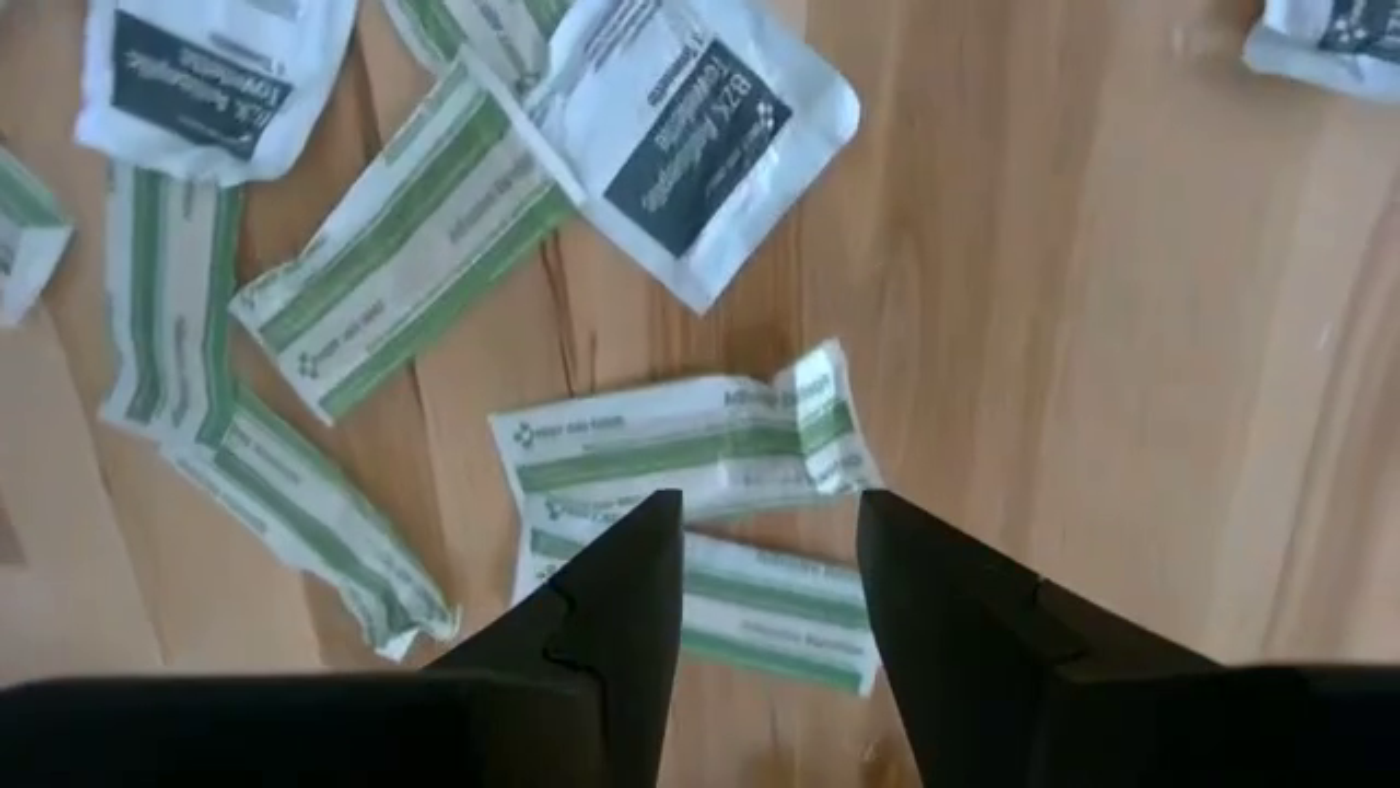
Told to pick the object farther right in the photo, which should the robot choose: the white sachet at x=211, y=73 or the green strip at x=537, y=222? The green strip.
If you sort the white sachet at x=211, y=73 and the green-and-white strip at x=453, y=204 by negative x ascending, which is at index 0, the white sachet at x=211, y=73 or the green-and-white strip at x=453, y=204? The green-and-white strip.
